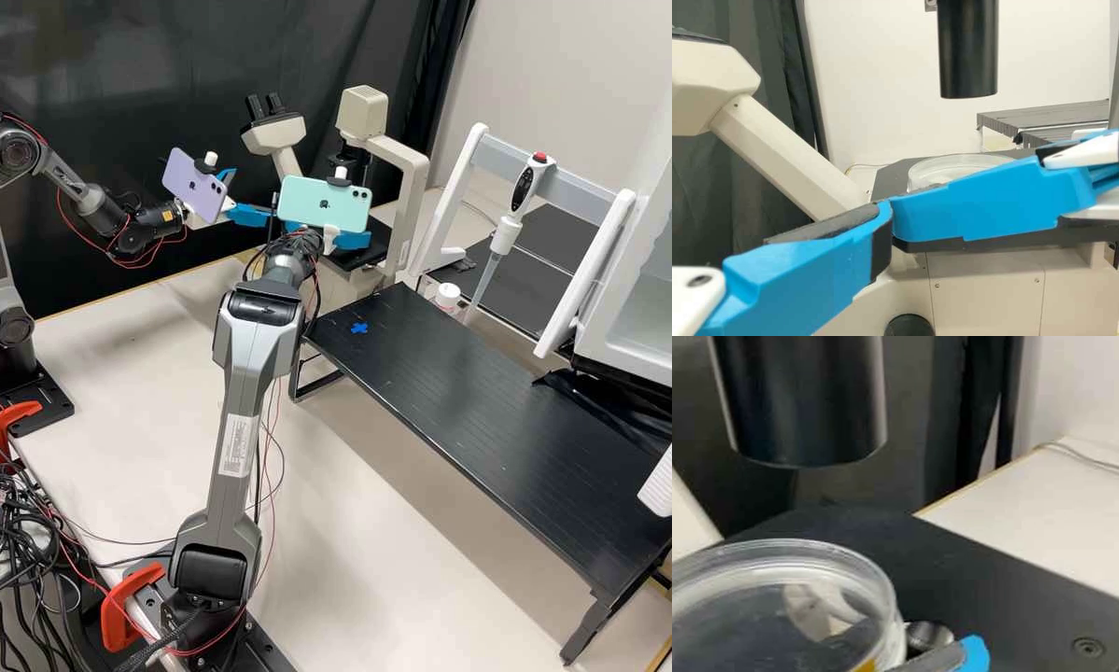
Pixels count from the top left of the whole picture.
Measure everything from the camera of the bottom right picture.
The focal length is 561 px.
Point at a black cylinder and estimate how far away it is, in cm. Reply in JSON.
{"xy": [801, 380], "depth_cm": 14.1}
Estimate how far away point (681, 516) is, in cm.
25.7
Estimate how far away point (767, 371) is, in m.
0.14
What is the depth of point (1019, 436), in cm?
97.9
